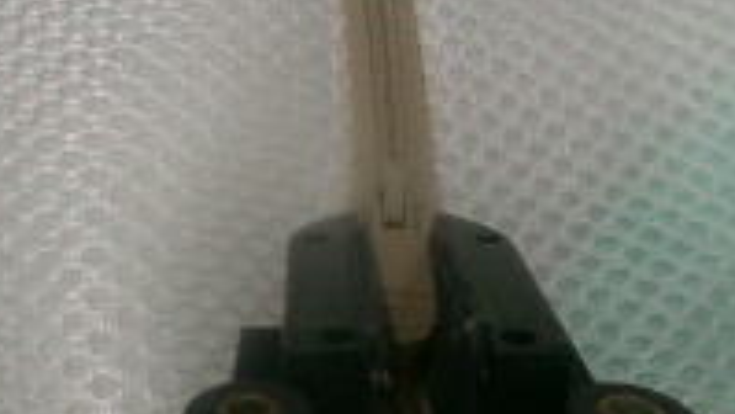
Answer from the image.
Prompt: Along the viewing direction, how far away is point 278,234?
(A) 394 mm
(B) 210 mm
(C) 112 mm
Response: C

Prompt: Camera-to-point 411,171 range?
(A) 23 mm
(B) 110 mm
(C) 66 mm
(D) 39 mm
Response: B

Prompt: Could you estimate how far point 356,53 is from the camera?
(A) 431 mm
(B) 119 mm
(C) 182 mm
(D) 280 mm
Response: B

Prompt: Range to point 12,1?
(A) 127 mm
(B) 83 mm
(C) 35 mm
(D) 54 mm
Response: A

